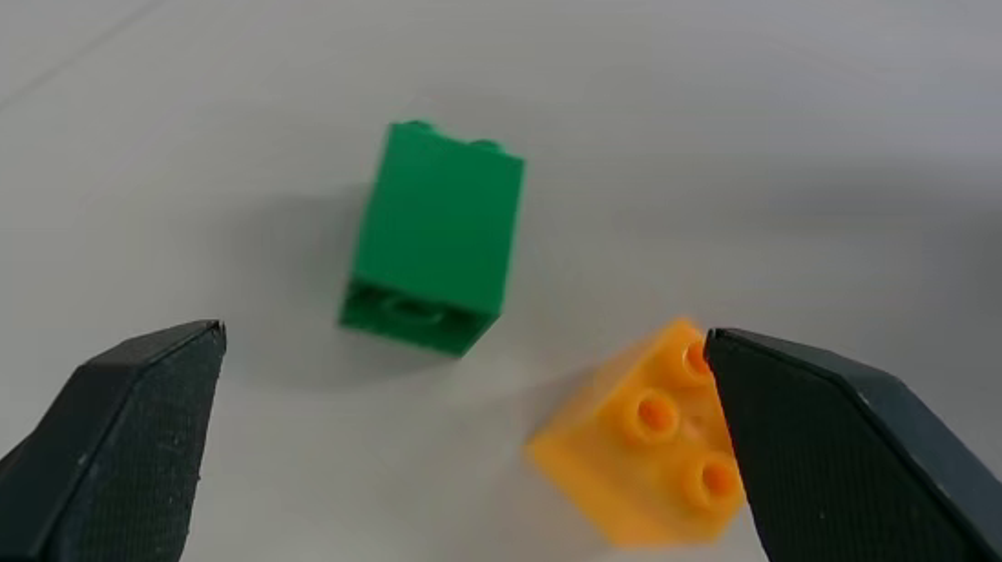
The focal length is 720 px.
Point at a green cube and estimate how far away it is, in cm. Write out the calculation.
Pixel: (437, 241)
Edges: (409, 344), (466, 140)
Apparent size = sqrt((466 - 409)^2 + (344 - 140)^2) = 212 px
Physical size ≈ 4.7 cm
Depth = focal length * physical size / apparent size = 720 * 4.7 / 212 = 16.0 cm
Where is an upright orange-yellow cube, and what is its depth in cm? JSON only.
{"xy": [650, 438], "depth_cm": 13.1}
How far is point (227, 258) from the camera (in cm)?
16.9
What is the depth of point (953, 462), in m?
0.064
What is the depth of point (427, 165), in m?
0.154
